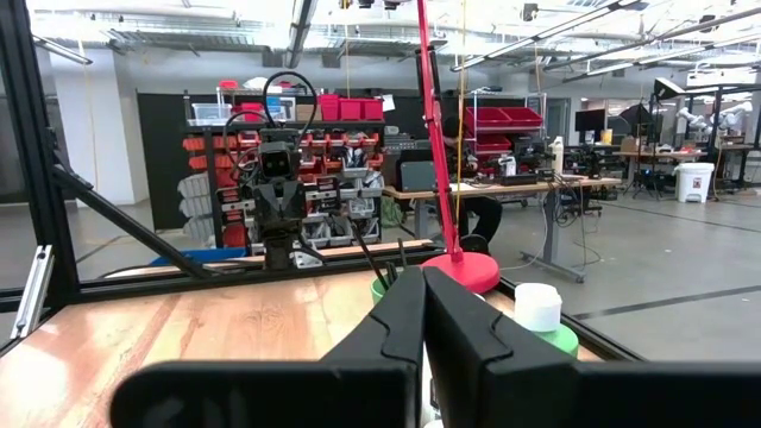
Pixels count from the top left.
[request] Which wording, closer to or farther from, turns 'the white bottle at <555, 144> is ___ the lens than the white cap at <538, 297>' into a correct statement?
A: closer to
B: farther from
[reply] B
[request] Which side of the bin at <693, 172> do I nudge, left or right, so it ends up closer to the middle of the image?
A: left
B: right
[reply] B
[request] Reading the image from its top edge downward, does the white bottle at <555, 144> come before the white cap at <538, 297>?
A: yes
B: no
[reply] A
